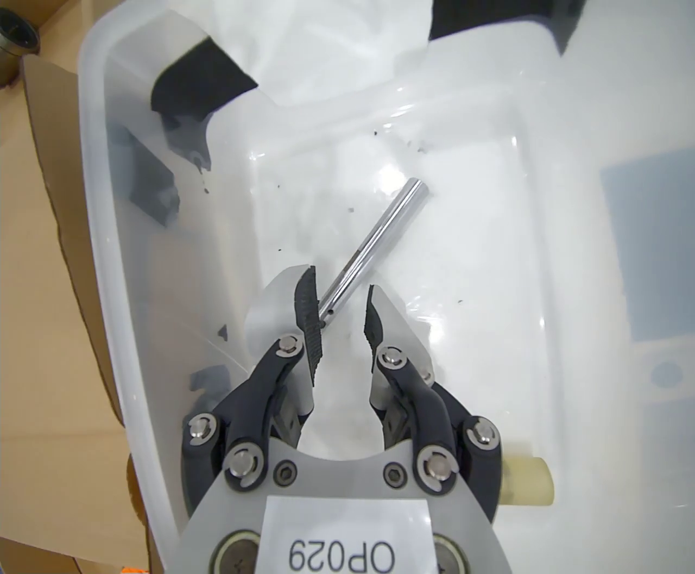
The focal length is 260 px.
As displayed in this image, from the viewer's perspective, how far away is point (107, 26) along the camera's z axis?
0.084 meters

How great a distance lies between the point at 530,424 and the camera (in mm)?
149

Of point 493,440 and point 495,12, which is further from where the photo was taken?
point 495,12

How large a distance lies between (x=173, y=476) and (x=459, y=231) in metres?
0.185

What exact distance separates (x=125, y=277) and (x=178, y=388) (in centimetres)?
5.1

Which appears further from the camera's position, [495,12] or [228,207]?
[228,207]

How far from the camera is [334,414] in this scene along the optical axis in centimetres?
17.4

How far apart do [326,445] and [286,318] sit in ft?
0.394

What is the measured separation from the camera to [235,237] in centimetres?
17.2

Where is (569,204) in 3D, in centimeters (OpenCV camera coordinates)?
(13.3, -4.9, 14.0)

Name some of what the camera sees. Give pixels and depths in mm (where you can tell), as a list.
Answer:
- shiny metal rod [374, 250]: 160 mm
- clear tub [95, 217]

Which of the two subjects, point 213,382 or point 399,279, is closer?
point 213,382

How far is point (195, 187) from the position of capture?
0.454 feet

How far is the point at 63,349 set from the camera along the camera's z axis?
16.2 cm

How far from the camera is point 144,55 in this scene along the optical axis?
0.097 meters

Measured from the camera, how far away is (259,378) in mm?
83

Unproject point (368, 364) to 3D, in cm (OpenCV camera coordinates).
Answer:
(2.2, 4.7, 16.7)

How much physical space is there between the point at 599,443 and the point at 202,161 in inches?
11.17
